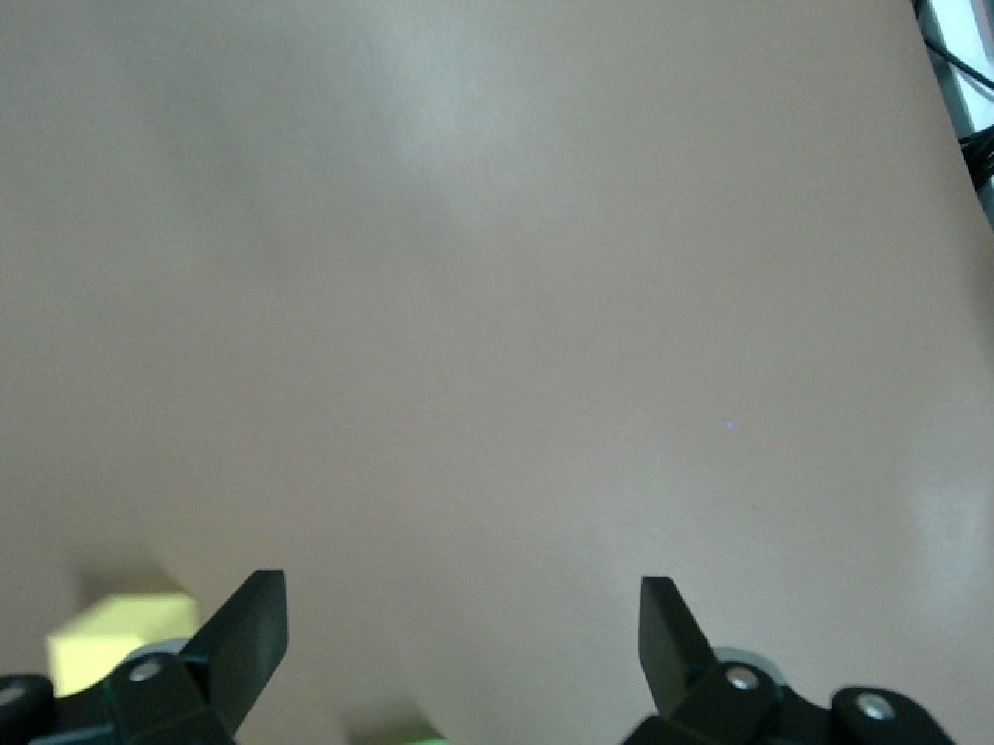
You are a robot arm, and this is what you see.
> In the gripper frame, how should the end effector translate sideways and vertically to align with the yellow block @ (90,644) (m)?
Left: 0.257 m, down: 0.129 m.
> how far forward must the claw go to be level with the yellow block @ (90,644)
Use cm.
~21.2 cm.
